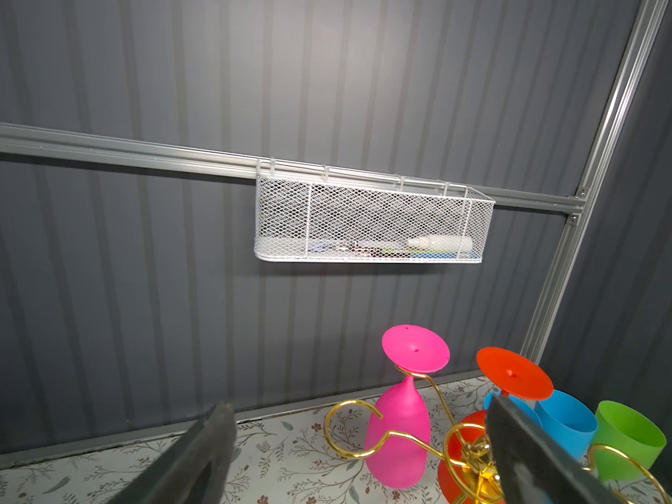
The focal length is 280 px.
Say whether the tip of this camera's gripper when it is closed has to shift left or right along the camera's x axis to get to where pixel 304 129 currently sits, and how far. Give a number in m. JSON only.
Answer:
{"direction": "left", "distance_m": 0.057}

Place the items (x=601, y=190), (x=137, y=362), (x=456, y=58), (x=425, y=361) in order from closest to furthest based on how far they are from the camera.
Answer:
1. (x=425, y=361)
2. (x=456, y=58)
3. (x=137, y=362)
4. (x=601, y=190)

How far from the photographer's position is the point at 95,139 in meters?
0.40

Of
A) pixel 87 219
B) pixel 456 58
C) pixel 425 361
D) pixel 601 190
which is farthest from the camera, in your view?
pixel 601 190

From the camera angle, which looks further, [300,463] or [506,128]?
[506,128]

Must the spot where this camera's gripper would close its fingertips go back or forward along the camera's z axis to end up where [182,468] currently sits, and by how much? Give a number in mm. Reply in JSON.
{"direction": "back", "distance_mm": 23}

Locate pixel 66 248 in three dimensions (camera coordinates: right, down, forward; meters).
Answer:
(-0.388, -0.005, 0.450)

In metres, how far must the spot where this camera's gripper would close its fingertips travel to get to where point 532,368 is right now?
0.30

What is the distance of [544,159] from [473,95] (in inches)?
9.83

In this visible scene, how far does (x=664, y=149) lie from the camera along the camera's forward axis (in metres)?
0.52

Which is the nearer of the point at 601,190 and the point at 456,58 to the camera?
the point at 456,58

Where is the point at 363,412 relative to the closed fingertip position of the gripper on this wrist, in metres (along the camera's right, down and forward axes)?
(0.054, 0.272, 0.513)

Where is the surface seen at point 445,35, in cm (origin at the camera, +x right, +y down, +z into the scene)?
(19.0, -34.9, 47.1)

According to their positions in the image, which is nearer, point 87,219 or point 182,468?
point 182,468

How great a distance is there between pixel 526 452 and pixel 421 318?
2.066 feet

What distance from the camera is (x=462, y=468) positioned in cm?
21.6

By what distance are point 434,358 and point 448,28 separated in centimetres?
50.4

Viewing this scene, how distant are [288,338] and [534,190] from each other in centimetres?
64.4

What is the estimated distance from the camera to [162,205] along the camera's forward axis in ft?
1.51

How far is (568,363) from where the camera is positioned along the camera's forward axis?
70.7 cm

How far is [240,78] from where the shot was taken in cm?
42.9

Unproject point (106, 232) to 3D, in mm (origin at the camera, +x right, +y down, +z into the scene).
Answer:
(-337, -27, 455)

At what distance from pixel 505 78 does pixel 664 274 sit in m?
0.50

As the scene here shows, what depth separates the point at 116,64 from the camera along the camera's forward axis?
1.301 feet

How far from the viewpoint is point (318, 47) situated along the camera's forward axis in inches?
17.19

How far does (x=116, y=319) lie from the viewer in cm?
49.9

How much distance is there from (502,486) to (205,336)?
1.814 feet
